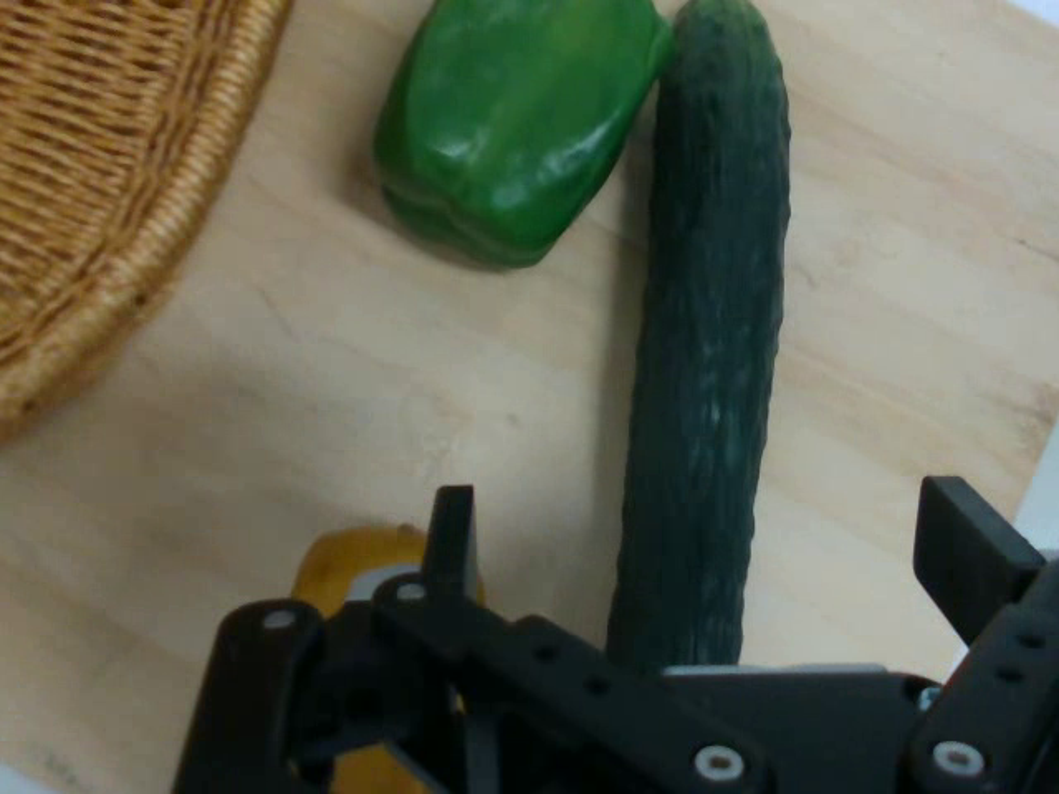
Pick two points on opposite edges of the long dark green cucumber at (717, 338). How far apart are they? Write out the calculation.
Physical size ≈ 3.6 cm
Opposite edges: (643, 331), (776, 344)
Apparent size = √((776 − 643)² + (344 − 331)²) = 134 px
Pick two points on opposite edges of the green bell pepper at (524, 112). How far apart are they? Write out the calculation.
Physical size ≈ 6.1 cm
Opposite edges: (408, 52), (615, 159)
Apparent size = √((615 − 408)² + (159 − 52)²) = 233 px
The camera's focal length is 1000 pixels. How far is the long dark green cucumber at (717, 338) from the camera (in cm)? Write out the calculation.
Depth = focal length × physical size ÷ apparent size = 1000 × 3.6 ÷ 134 = 26.9 cm
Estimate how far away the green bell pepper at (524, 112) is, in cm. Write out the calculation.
Depth = focal length × physical size ÷ apparent size = 1000 × 6.1 ÷ 233 = 26.2 cm
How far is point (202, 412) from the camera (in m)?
0.288
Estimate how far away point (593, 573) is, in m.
0.289
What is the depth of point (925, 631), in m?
0.294
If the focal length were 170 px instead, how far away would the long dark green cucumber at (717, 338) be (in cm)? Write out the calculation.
Depth = focal length × physical size ÷ apparent size = 170 × 3.6 ÷ 134 = 4.6 cm
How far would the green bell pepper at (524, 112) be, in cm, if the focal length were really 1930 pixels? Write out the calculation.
Depth = focal length × physical size ÷ apparent size = 1930 × 6.1 ÷ 233 = 50.5 cm
